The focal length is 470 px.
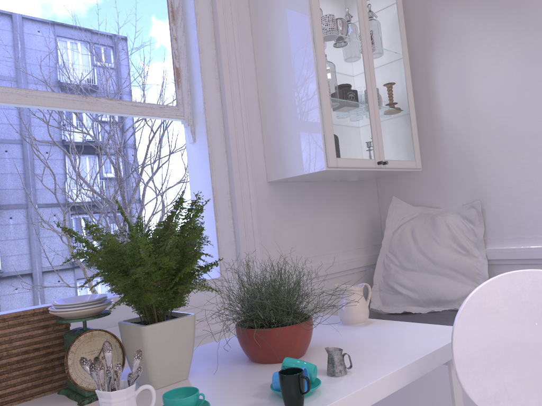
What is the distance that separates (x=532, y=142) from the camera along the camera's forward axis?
7.60 feet

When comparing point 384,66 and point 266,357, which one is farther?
point 384,66

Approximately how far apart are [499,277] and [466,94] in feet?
5.45

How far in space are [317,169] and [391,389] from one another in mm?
1119

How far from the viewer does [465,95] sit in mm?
2549

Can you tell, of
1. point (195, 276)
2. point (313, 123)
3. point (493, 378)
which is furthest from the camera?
point (313, 123)

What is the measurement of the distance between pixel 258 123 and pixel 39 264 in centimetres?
341

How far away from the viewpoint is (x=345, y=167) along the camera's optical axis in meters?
2.14

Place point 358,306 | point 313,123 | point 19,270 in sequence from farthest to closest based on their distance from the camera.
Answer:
point 19,270 → point 313,123 → point 358,306

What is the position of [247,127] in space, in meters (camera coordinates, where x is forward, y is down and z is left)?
(2.27, -0.37, 0.11)

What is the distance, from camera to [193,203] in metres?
1.27

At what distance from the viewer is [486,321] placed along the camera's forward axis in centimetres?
113

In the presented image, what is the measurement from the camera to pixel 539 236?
91.0 inches

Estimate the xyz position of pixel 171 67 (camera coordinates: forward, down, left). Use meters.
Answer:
(2.21, -0.64, 0.47)

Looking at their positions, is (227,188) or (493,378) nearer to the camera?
(493,378)

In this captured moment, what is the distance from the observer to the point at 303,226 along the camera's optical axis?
97.9 inches

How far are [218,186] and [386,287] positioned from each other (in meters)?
1.13

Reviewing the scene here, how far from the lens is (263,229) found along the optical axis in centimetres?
230

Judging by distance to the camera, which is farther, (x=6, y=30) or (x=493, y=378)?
(x=6, y=30)

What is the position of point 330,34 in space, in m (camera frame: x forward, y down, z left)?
(2.17, -0.78, -0.28)

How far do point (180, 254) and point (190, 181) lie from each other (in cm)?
101

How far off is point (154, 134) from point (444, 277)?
2.21 metres

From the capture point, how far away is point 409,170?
8.32 feet
